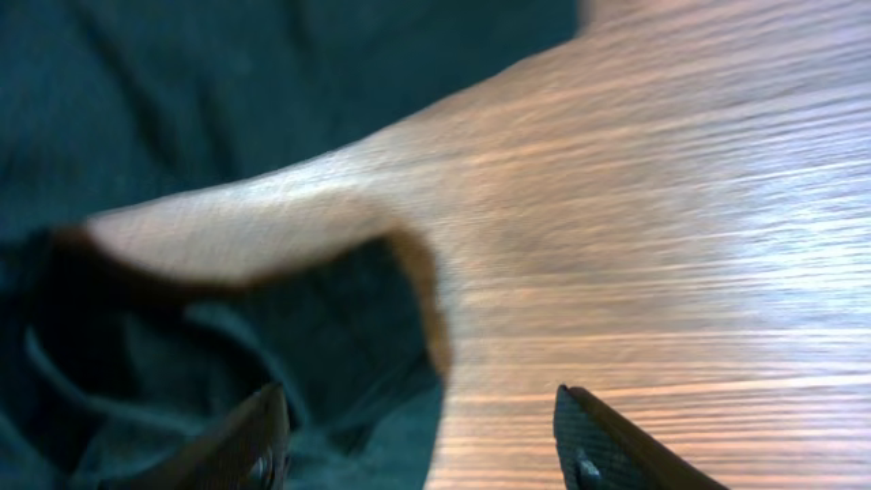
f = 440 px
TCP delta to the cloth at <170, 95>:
left by 8 centimetres, up by 6 centimetres, forward by 6 centimetres
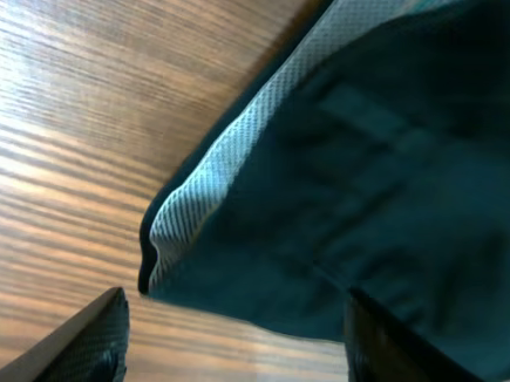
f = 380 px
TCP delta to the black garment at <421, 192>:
right by 7 centimetres, up by 0 centimetres, forward by 6 centimetres
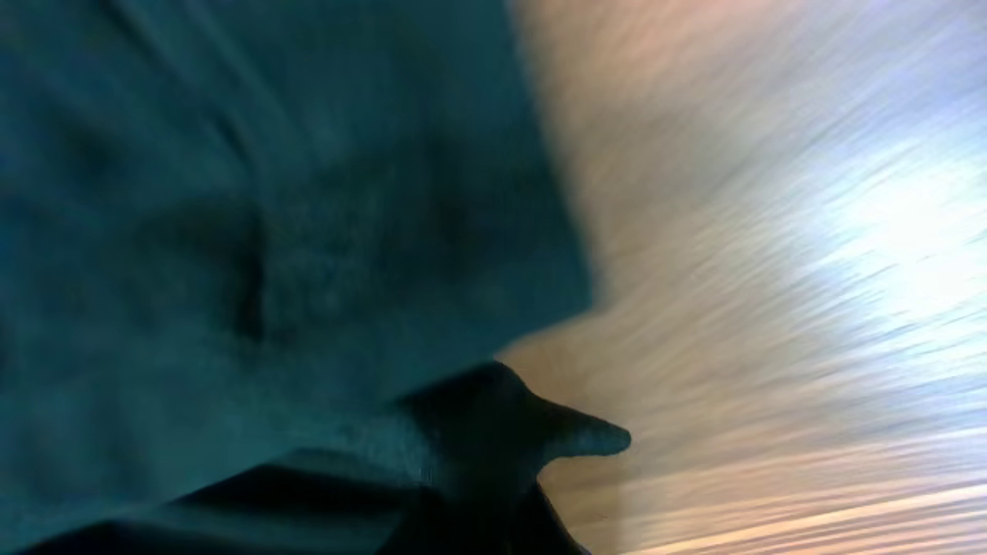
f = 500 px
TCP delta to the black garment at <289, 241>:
left by 5 centimetres, up by 3 centimetres, forward by 4 centimetres
